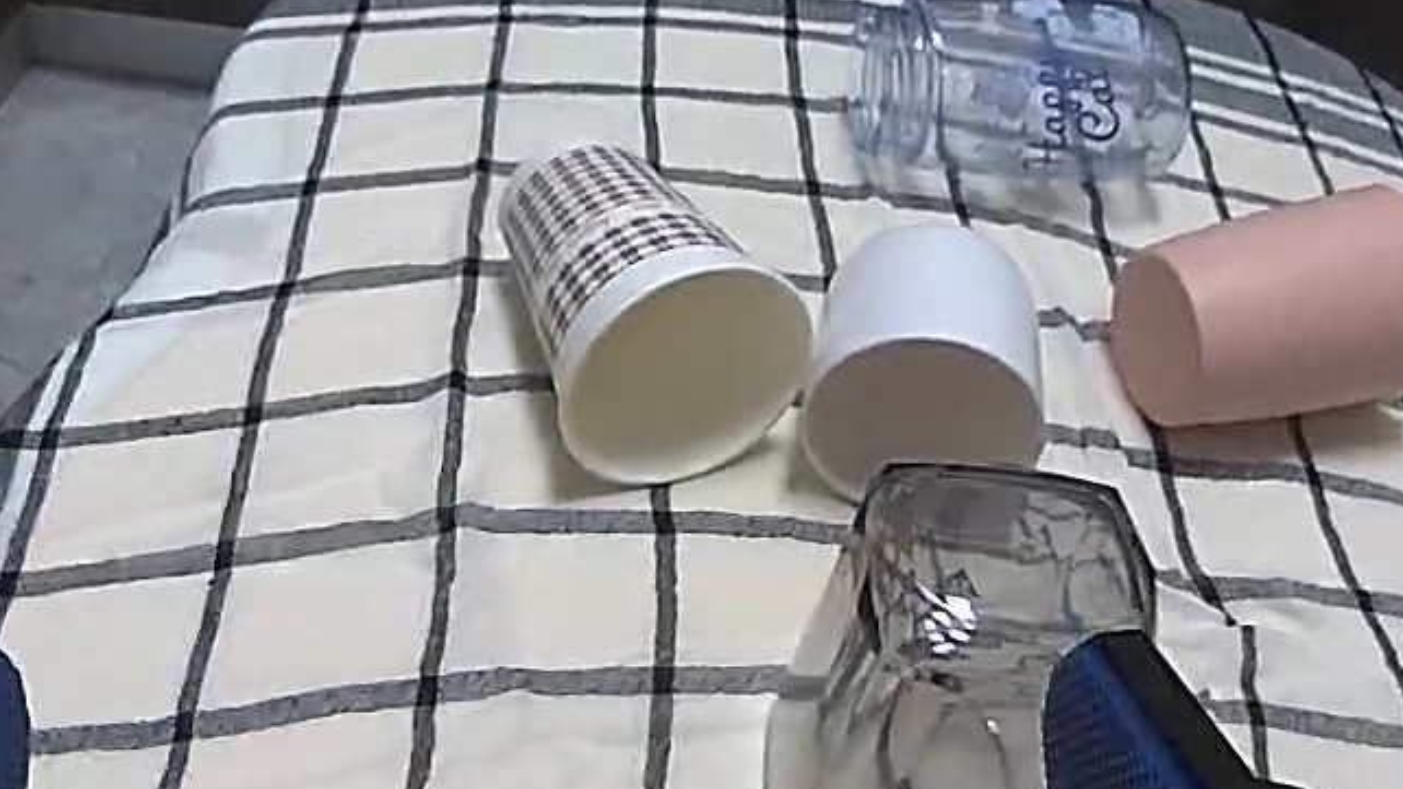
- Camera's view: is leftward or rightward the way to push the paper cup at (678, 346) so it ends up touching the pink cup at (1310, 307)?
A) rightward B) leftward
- A
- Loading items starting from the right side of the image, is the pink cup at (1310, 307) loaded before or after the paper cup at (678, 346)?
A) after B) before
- B
